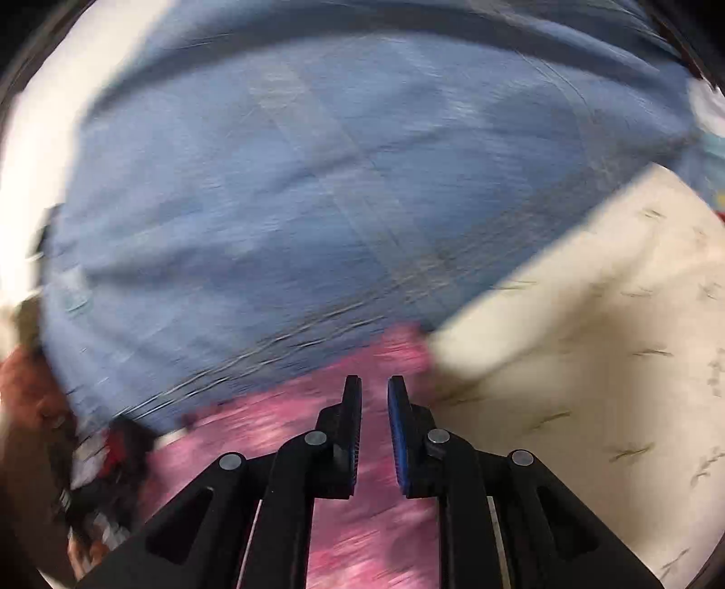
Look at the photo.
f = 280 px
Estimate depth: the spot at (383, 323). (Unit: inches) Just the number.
7.2
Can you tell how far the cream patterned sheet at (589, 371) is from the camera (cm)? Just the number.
10.6
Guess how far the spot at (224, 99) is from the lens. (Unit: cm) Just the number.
12.9
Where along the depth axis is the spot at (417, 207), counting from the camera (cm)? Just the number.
14.3
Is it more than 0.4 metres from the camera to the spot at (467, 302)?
No
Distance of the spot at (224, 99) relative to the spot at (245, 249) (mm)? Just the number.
108
